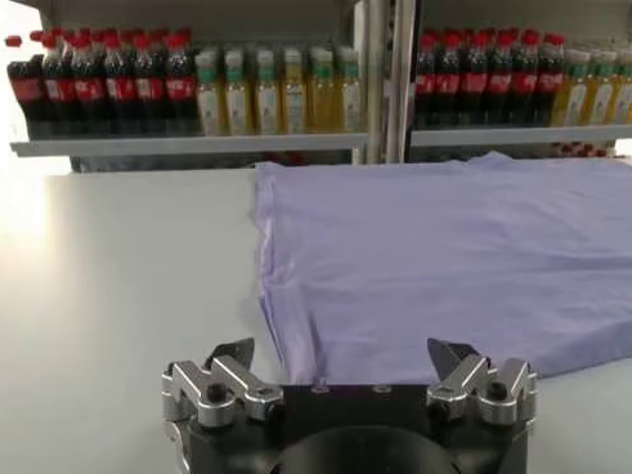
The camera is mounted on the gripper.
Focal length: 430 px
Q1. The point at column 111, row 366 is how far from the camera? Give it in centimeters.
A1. Approximately 25.3 cm

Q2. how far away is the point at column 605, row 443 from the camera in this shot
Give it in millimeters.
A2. Approximately 206 mm

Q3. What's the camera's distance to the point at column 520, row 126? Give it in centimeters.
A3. Approximately 117.4 cm

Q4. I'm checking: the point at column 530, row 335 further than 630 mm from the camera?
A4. No

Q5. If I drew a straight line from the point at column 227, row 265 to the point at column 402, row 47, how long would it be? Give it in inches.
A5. Approximately 30.7 in

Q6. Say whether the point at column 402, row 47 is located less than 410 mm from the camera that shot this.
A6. No

